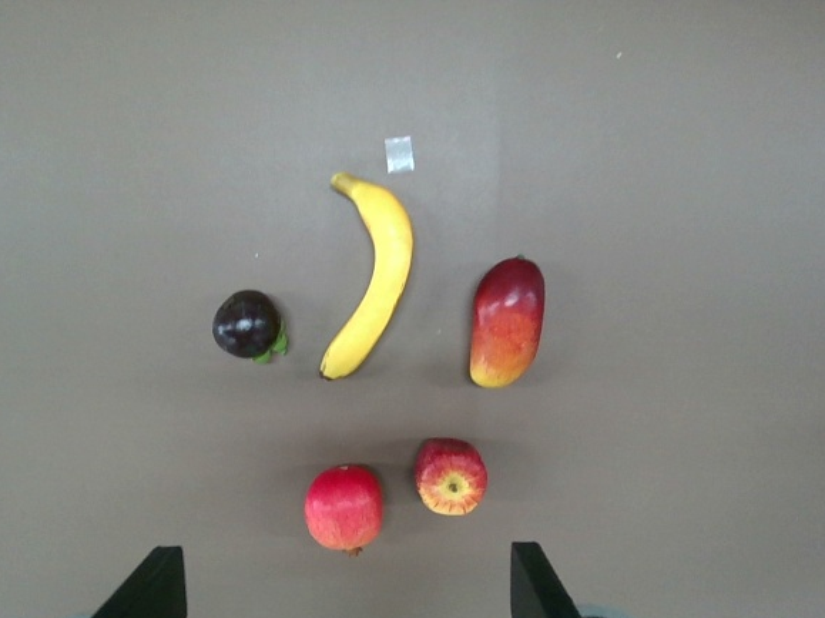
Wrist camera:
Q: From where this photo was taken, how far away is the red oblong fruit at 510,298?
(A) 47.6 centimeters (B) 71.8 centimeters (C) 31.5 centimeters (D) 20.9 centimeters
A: A
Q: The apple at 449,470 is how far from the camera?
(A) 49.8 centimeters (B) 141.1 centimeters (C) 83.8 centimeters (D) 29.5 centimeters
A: A
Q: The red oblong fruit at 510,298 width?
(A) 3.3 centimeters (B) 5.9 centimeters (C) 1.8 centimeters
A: B
